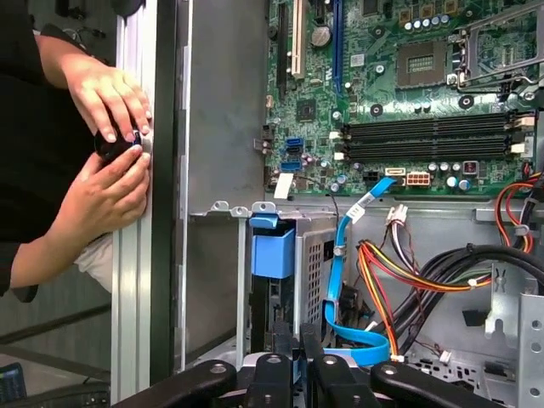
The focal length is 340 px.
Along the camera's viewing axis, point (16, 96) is 22 in out.
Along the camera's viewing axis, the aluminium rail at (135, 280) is 19 in out.
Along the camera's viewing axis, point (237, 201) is 13 in out.
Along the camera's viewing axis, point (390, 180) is 11 in out.
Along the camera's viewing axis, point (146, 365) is 19 in out.
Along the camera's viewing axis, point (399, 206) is 12 in out.
